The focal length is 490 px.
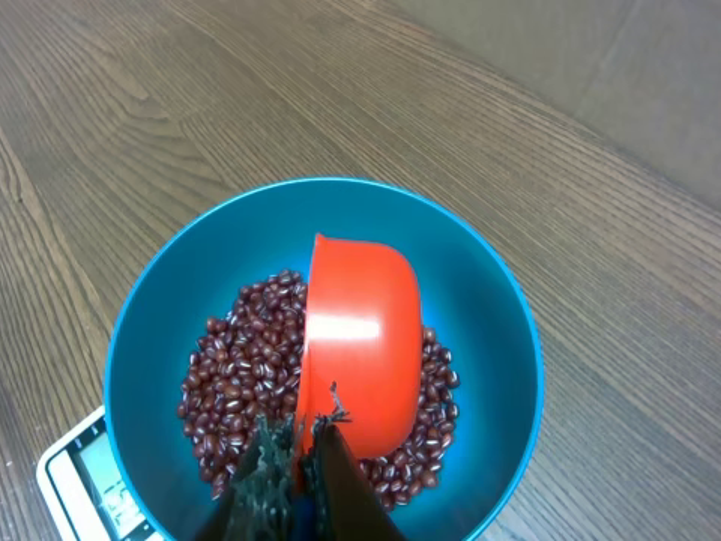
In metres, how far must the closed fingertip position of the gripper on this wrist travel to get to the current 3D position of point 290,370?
0.135

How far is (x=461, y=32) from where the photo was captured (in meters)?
0.444

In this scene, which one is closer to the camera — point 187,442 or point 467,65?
point 187,442

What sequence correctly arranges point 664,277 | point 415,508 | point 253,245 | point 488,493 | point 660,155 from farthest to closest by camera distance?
point 660,155 > point 664,277 > point 253,245 > point 415,508 > point 488,493

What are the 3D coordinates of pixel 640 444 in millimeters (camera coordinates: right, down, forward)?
(147, 92, 273)

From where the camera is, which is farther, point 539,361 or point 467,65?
point 467,65

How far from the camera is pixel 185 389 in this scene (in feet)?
0.732

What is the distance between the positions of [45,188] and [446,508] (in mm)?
365

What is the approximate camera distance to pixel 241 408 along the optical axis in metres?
0.217

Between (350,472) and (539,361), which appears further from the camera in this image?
(539,361)

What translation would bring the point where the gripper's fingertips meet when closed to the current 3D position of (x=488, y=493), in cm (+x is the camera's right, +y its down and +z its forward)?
(5.4, 4.2, 7.8)

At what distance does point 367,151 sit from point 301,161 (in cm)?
5.3

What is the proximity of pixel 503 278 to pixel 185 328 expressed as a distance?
0.148 metres

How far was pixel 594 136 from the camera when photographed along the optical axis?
15.51 inches

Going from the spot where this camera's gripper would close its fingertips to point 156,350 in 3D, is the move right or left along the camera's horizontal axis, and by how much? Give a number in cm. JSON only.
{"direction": "left", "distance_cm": 8.2}

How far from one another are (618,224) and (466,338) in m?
0.180

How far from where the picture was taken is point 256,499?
0.202 ft

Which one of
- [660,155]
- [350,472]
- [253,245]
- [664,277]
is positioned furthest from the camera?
[660,155]

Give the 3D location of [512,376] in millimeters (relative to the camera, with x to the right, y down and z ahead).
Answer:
(59, 42, 198)

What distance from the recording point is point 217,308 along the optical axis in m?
0.248

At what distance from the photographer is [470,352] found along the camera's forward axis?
0.233 metres

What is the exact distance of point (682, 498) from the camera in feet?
0.853

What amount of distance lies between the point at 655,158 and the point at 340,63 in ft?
0.865

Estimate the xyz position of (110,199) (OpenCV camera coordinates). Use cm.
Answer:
(-19.3, -5.5, 35.7)

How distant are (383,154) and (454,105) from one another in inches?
3.17

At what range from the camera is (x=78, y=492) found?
0.774ft

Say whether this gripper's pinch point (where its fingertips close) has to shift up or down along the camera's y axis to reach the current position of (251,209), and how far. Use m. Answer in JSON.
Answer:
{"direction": "up", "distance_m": 0.064}
